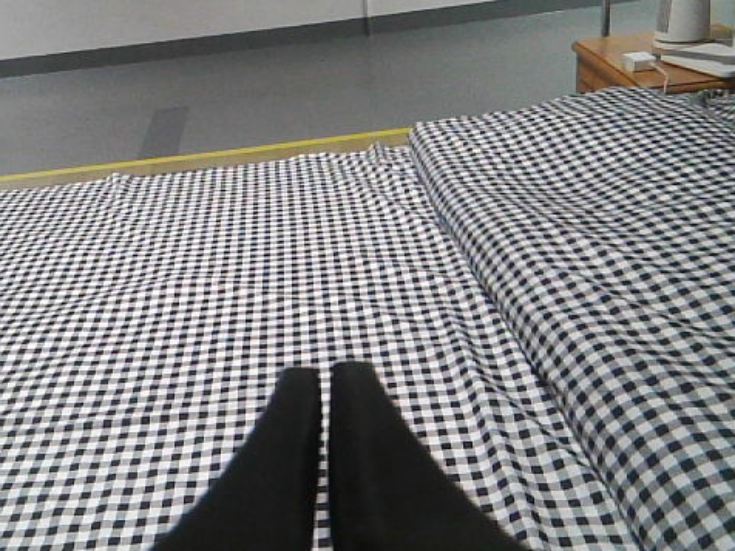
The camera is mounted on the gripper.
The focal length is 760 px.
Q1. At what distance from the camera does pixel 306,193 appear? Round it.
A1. Close to 132cm.

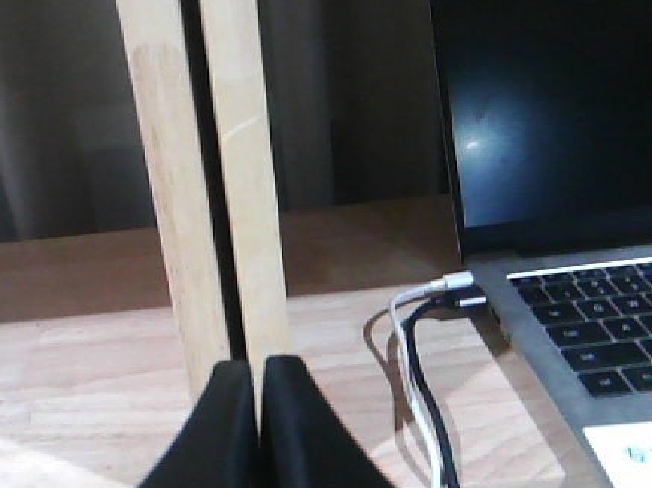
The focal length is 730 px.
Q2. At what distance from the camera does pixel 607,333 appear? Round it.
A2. Close to 40cm.

